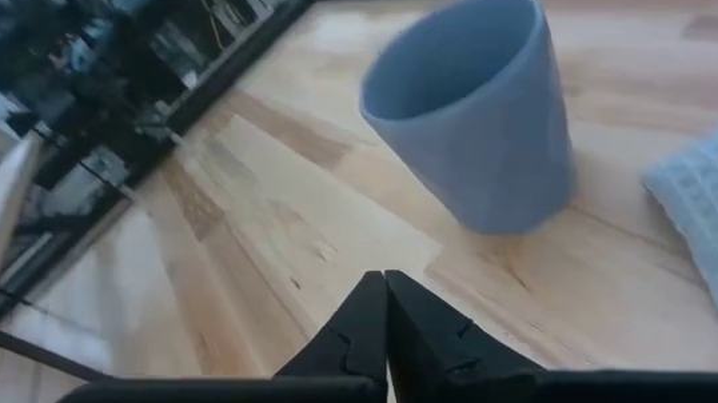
1. How far into the scene is the grey cloth near 711,198, counting from the camera?
[A] 39.1 cm
[B] 25.9 cm
[C] 59.0 cm
[D] 17.2 cm
D
2. Estimate how far from the lens the blue-grey mug near 478,103 is.
[A] 8.8 cm
[B] 17.0 cm
B
3. Distance of the spot at 571,132 from the lens?
[A] 25.8 cm
[B] 14.4 cm
A
4. Tell me which of the spot at 108,218 and the spot at 535,276 sits nearer to the lens.
[A] the spot at 535,276
[B] the spot at 108,218
A
5. Say the depth of the spot at 389,150.
[A] 50.5 cm
[B] 34.5 cm
B
6. How far does the spot at 291,132 lie from the point of view of this shot?
[A] 46.0 cm
[B] 4.6 cm
[C] 21.4 cm
[D] 10.0 cm
A
7. From the camera's viewpoint, is the spot at 519,359 closer in than the spot at 457,278?
[A] Yes
[B] No
A
